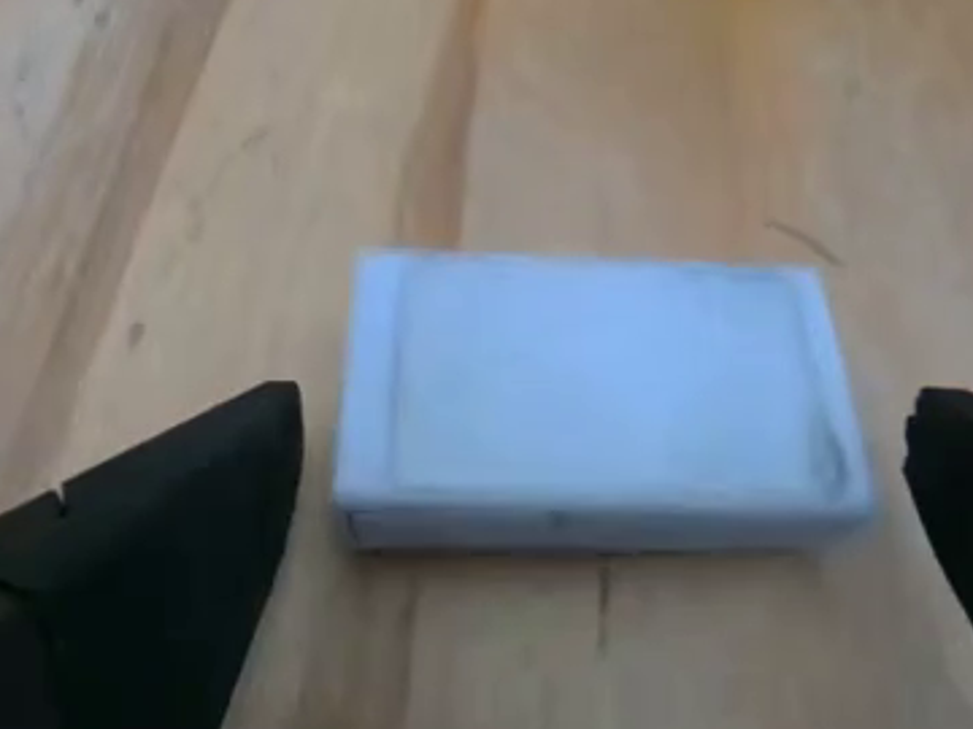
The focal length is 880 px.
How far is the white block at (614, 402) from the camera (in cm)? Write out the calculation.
Physical size ≈ 6.0 cm
Endpoints: (345, 399), (850, 405)
Size in pixels = √((850 − 345)² + (405 − 399)²) = 505 px
Distance = focal length × physical size ÷ size in pixels = 880 × 6.0 ÷ 505 = 10.5 cm
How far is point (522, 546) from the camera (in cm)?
10.4
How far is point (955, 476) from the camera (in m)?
0.095
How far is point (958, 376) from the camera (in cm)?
12.7
